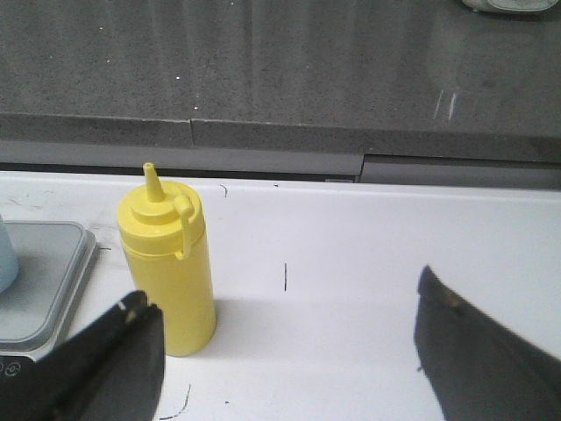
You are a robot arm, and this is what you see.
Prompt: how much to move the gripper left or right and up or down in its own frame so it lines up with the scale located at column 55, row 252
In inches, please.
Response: 9in left and 5in down

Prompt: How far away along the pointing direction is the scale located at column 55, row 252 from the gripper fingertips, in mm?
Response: 289mm

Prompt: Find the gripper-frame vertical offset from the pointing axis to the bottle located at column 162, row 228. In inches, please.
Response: 2in down

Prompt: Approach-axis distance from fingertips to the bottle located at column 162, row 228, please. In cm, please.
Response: 17cm

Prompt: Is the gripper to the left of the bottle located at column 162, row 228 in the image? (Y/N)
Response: N

